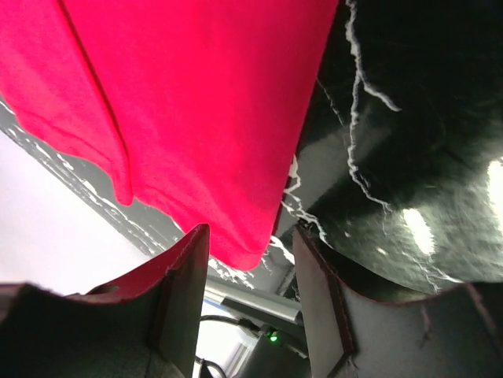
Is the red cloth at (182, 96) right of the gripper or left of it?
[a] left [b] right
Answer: [a] left
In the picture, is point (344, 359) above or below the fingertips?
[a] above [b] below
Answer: [b] below
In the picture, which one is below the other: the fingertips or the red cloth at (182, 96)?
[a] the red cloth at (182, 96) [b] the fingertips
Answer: [b] the fingertips
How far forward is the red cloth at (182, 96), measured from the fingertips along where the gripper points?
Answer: 0.021 m.
